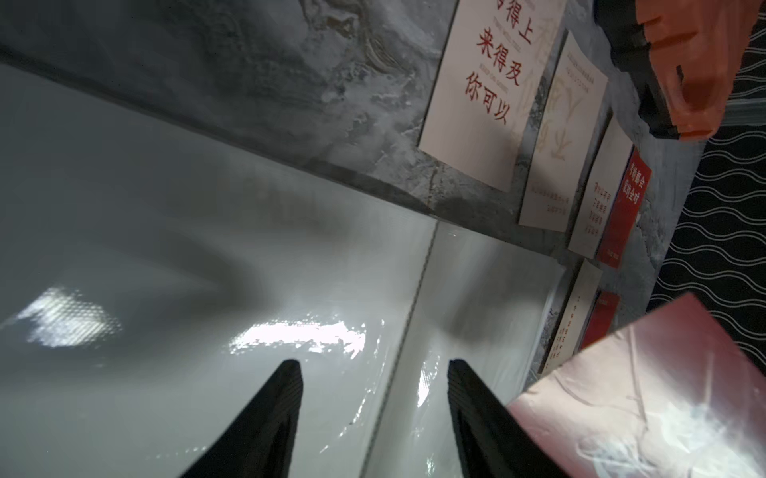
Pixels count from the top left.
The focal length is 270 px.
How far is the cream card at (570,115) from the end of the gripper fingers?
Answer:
26.5 cm.
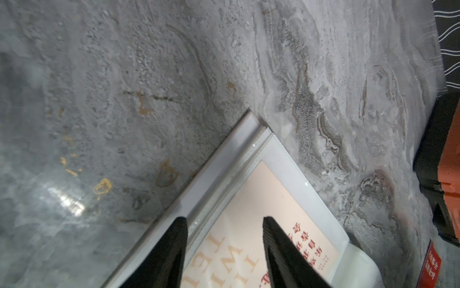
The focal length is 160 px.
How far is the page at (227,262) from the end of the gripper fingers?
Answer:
3.9 cm.
